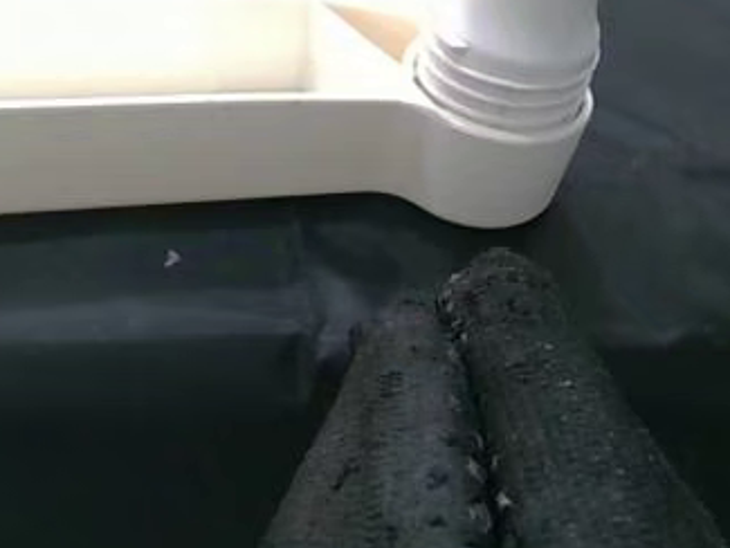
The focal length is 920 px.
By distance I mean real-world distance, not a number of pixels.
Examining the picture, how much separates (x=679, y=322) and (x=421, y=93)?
86mm

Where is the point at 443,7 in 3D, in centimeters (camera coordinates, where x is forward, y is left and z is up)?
(21.6, -1.9, 6.3)

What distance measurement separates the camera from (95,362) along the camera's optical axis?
0.197m

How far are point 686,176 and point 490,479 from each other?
0.769ft

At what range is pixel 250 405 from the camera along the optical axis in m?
0.204

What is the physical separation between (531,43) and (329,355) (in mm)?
83

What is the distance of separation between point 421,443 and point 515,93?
0.158 meters

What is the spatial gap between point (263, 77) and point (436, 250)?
0.227ft

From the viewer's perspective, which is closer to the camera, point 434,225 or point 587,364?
point 587,364

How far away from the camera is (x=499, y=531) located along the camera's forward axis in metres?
0.061

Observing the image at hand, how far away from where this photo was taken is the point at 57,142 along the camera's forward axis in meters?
0.207

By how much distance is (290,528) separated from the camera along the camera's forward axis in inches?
2.51

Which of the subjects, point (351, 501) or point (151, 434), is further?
point (151, 434)

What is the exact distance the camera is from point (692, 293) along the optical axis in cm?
23.6

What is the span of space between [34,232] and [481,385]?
0.172 m

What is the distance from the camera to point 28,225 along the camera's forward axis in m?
0.221

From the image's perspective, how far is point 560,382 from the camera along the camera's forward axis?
70 mm

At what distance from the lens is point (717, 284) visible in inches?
9.48

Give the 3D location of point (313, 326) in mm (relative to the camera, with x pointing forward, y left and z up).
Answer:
(206, 12, -12)

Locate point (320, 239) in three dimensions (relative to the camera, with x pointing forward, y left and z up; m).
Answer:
(0.229, 0.011, 0.009)

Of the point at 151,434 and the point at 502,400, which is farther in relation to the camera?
the point at 151,434
